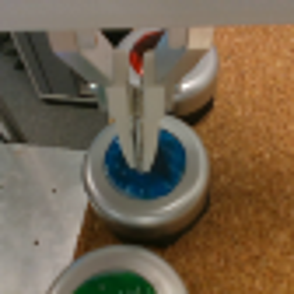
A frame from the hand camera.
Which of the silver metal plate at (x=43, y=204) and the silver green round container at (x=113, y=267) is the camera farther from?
silver metal plate

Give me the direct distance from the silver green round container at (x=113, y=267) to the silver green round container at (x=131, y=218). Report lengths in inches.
1.0

